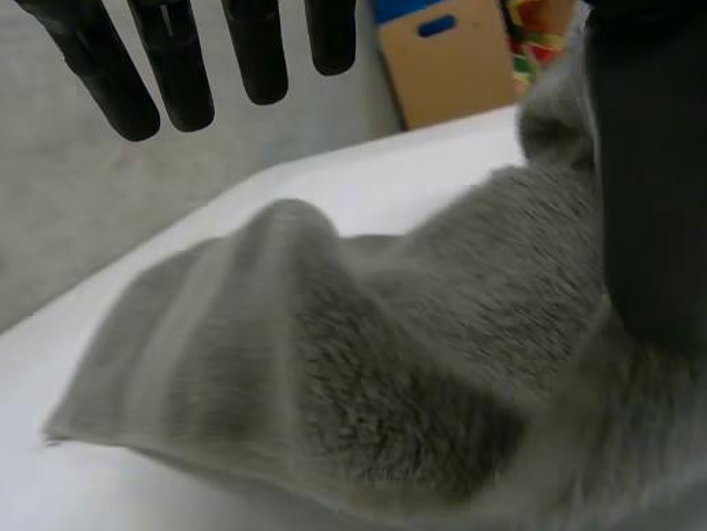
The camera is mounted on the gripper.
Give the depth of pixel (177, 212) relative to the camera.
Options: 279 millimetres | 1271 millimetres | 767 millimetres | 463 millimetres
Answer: 767 millimetres
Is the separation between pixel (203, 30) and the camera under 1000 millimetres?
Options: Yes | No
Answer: Yes
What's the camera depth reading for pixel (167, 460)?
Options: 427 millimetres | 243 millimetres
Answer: 243 millimetres
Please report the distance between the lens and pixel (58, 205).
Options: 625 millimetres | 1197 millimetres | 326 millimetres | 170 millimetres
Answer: 625 millimetres
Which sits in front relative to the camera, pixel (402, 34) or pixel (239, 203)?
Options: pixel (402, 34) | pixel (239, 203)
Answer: pixel (239, 203)
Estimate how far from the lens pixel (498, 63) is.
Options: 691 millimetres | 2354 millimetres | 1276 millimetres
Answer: 1276 millimetres
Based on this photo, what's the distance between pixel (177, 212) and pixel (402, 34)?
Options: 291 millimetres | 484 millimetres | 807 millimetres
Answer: 807 millimetres
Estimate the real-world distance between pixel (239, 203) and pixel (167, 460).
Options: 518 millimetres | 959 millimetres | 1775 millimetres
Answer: 518 millimetres
